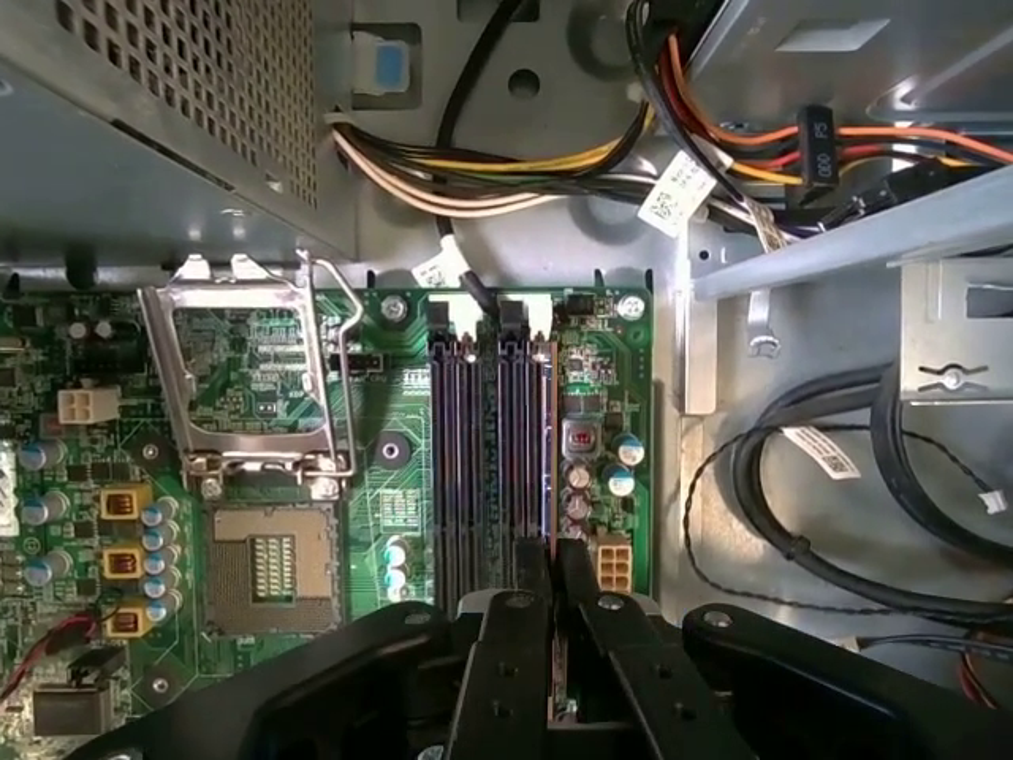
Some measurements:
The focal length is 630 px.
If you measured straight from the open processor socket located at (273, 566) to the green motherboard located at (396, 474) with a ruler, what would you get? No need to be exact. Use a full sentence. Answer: Measured point to point, the open processor socket located at (273, 566) and the green motherboard located at (396, 474) are 2 inches apart.
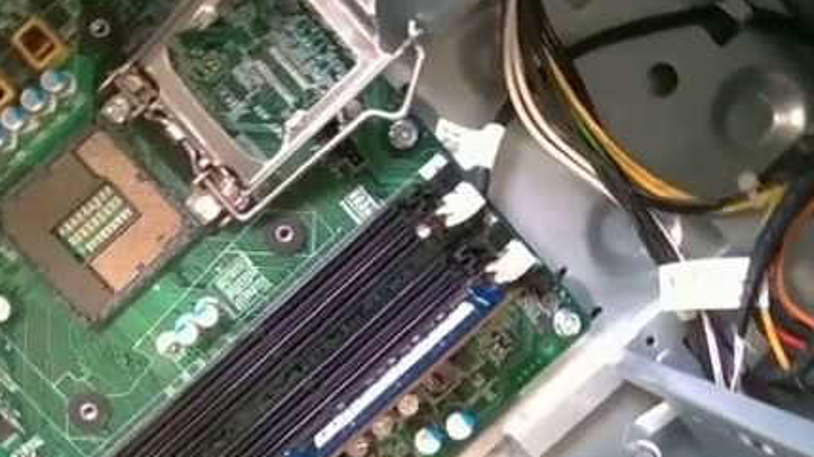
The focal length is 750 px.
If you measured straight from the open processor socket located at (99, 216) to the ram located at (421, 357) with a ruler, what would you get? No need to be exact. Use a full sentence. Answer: Measured point to point, the open processor socket located at (99, 216) and the ram located at (421, 357) are 4 inches apart.
